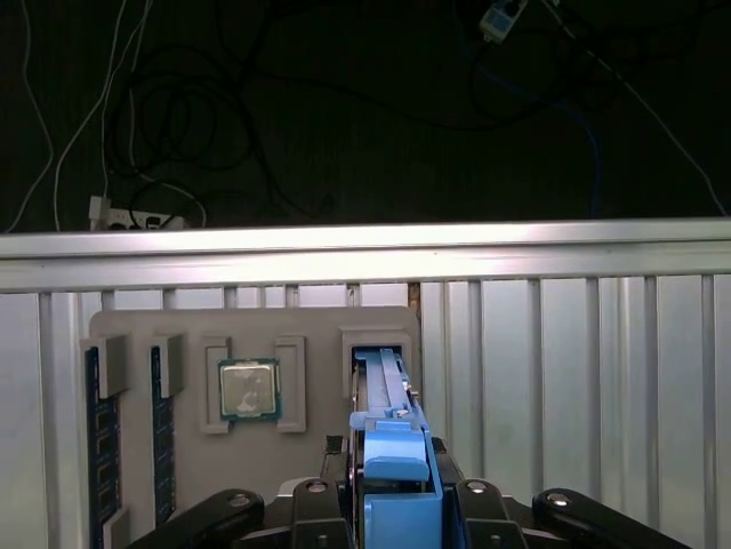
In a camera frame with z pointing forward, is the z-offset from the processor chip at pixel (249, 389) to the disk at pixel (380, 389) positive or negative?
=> Negative.
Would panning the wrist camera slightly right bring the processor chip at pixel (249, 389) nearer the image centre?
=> No.
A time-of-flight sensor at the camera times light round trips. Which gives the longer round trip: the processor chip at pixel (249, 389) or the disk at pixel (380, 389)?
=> The processor chip.
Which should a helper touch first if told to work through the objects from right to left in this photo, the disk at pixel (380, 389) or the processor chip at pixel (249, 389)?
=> The disk.
